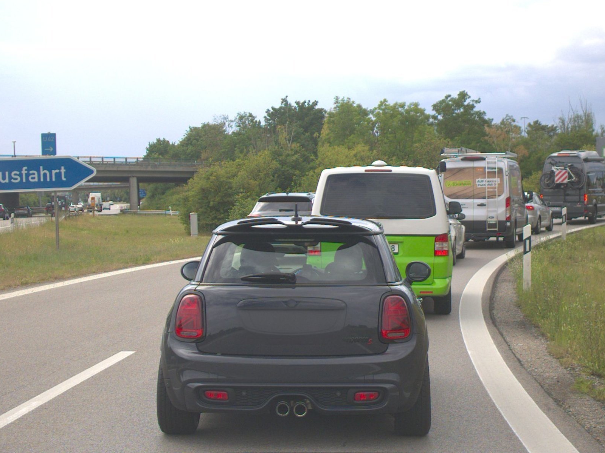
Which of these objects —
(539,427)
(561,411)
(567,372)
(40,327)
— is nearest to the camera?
(539,427)

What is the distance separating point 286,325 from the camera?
7809 millimetres

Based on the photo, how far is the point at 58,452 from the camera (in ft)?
25.9

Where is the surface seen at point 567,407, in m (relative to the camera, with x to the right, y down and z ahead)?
(2.04, 1.38, 9.97)

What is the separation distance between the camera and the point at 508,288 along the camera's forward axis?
21.9 metres

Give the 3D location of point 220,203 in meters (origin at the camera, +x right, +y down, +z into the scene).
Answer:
(-4.41, -1.24, 69.68)

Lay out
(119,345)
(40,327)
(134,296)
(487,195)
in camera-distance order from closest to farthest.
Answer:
(119,345), (40,327), (134,296), (487,195)

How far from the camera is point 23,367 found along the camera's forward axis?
11866 mm

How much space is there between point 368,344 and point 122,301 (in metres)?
11.6

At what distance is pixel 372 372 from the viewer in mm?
7721

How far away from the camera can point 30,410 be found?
9526mm

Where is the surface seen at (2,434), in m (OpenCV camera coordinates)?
(-1.97, 1.36, 8.52)

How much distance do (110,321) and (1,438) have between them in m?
7.59

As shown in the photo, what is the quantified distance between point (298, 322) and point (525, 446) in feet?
5.37

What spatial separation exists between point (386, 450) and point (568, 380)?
13.4 feet

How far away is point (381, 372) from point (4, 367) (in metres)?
5.14

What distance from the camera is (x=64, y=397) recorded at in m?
10.1

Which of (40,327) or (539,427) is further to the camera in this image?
(40,327)

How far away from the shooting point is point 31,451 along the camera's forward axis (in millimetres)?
7923

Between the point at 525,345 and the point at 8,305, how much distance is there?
25.0ft

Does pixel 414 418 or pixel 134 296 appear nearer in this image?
pixel 414 418

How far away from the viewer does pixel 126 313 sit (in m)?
17.1

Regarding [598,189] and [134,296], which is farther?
[598,189]
